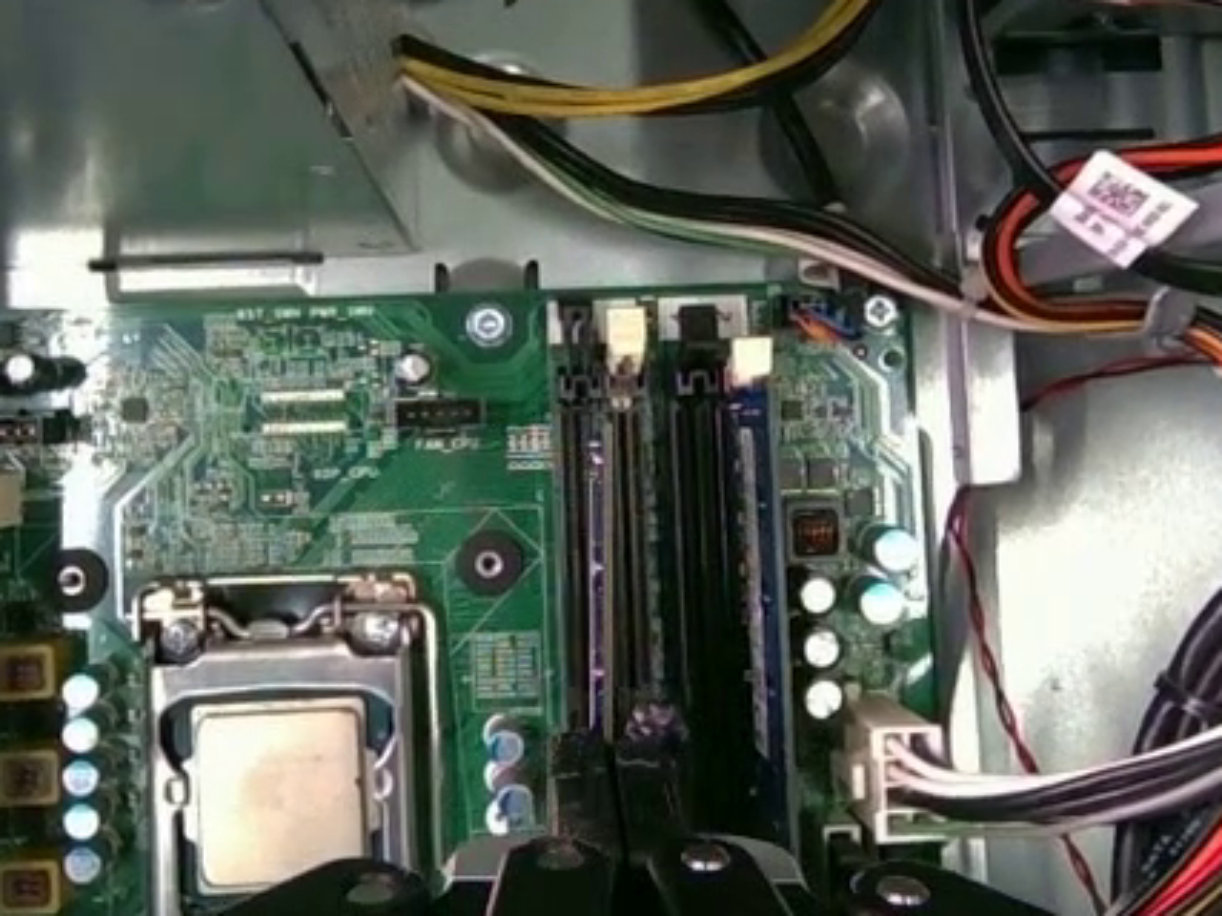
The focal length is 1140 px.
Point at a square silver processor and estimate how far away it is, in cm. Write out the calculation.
Location: (279, 771)
Endpoints: (191, 801), (371, 789)
Span in the image = √((371 - 191)² + (801 - 789)²) = 180 px
Actual span ≈ 3.1 cm
Depth = focal length · actual span / span in the image = 1140 · 3.1 / 180 = 19.6 cm
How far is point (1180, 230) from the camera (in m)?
0.15
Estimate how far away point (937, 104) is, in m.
0.22
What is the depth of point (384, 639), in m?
0.20
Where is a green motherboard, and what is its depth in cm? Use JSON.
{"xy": [58, 628], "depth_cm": 20.3}
